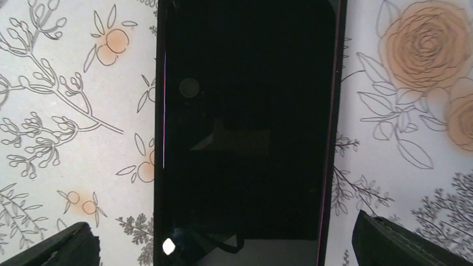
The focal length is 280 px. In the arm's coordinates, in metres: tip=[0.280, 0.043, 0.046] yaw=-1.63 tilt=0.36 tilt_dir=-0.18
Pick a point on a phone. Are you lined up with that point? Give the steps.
Phone: at (251, 30)
Where the gripper would land: (228, 205)
Error right in the image: about 0.010 m
Error up in the image: about 0.077 m
Image right, in the arm's axes = (cos(yaw), sin(yaw)) = (cos(-1.63), sin(-1.63)) = (-0.059, -0.998)
Image up, in the arm's axes = (-sin(yaw), cos(yaw)) = (0.998, -0.059)
Move = error right * image right + error up * image up = 0.010 * (-0.059, -0.998) + 0.077 * (0.998, -0.059) = (0.076, -0.015) m
Target = tip + move = (0.280, 0.043) + (0.076, -0.015) = (0.356, 0.028) m
Distance to move = sqrt(0.076^2 + (-0.015)^2) = 0.077 m
Lined up (within 0.02 m)? 0.077 >= 0.02, so no
